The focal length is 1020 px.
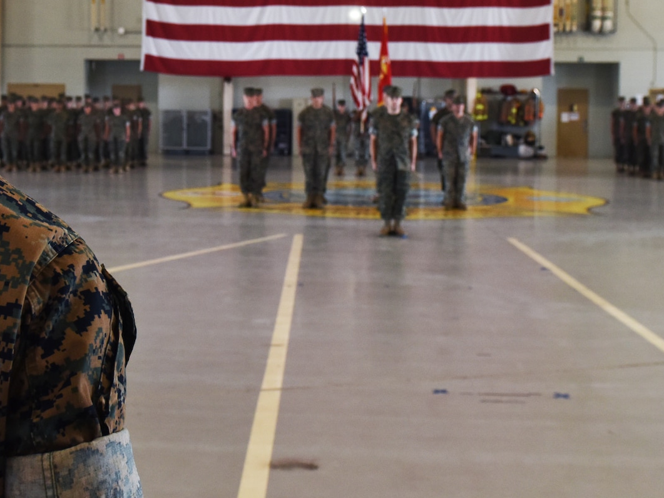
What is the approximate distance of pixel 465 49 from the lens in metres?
16.3

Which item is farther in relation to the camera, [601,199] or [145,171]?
[145,171]

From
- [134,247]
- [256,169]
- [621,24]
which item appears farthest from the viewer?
[621,24]

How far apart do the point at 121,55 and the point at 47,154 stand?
5603 millimetres

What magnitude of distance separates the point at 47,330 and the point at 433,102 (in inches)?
962

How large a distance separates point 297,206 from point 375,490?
1049 centimetres

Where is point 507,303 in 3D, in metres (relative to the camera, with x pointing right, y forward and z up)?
(1.13, 6.58, -0.35)

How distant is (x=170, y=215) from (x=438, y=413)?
27.4 feet

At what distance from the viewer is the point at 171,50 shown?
15954 millimetres

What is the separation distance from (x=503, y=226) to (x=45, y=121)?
1206 cm

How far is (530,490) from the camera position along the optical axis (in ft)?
10.6

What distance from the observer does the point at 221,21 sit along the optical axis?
15994 mm

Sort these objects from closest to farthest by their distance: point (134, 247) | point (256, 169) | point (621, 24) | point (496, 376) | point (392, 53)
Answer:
1. point (496, 376)
2. point (134, 247)
3. point (256, 169)
4. point (392, 53)
5. point (621, 24)

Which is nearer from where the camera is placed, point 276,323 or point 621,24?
point 276,323

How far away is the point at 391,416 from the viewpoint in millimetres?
4028

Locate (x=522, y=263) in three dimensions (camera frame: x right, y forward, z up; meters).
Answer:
(1.58, 8.44, -0.11)

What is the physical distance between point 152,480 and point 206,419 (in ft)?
2.23

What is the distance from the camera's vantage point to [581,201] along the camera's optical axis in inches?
572

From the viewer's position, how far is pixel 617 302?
6.63 meters

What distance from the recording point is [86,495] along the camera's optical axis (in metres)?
1.06

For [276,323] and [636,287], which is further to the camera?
[636,287]

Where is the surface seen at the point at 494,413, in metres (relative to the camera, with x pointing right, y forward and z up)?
(0.64, 4.07, -0.65)

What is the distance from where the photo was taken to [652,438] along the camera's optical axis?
3772mm
